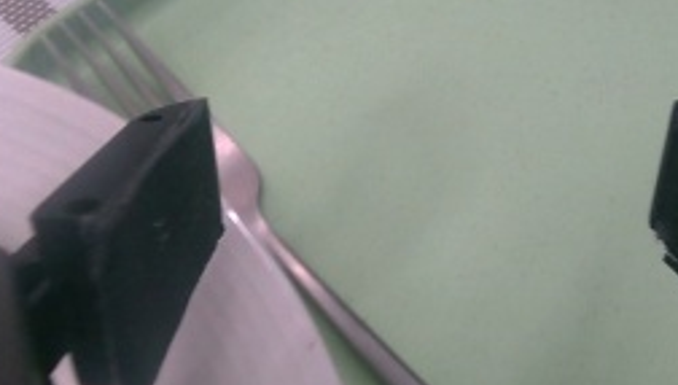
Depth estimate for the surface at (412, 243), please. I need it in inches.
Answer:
The surface at (412, 243) sits about 6.2 inches away.
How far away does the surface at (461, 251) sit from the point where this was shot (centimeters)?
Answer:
About 15.7 centimeters from the camera.
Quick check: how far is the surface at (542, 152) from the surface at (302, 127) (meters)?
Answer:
0.071 meters
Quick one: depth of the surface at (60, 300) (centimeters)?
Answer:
Somewhere near 7.5 centimeters.
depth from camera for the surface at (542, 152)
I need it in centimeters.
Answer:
It's 16.9 centimeters away.
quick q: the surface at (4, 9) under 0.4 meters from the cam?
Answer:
Yes.
